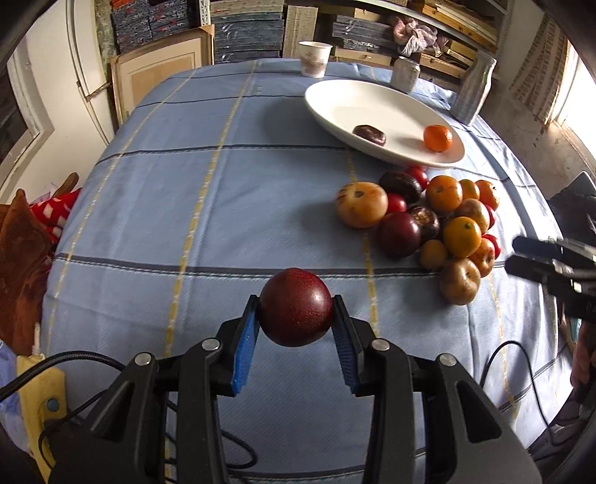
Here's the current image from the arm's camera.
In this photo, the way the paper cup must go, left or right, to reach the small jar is right.
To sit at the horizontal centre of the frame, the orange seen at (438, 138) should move left.
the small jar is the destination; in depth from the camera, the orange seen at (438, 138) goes farther
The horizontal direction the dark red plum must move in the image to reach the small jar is right.
